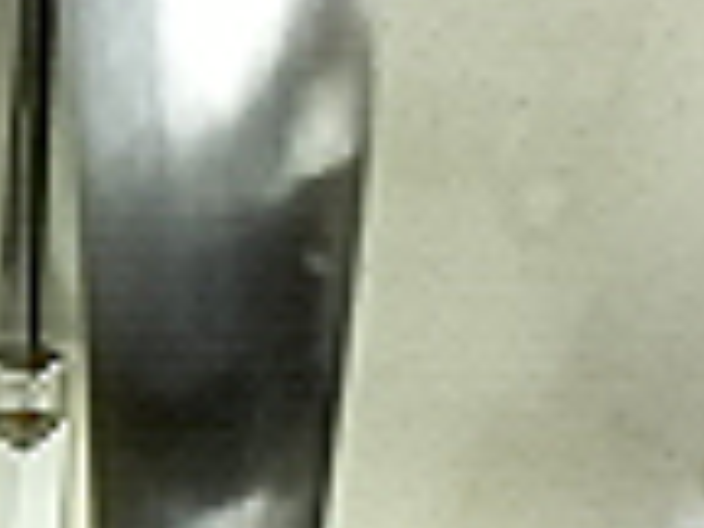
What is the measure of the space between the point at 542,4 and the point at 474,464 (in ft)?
1.175

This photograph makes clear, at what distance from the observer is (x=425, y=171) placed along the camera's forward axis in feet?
2.246

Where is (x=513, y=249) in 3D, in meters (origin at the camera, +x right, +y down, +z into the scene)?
(0.120, -0.010, 0.687)

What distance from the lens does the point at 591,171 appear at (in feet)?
2.189

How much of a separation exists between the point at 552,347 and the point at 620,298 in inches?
2.41

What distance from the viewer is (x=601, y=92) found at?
2.155 ft

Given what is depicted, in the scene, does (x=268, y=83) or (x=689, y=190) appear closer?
(x=268, y=83)

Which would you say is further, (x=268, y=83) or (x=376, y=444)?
(x=376, y=444)

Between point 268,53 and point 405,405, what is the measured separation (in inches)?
18.54

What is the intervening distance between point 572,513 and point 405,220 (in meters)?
0.276

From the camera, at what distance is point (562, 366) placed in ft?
2.299

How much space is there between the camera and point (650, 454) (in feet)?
2.319

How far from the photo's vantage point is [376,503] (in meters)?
0.763

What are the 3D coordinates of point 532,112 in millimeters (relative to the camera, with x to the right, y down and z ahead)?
(128, -109, 665)

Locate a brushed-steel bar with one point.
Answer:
(200, 347)

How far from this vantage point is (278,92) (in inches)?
12.21

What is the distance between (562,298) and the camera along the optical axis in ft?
2.263
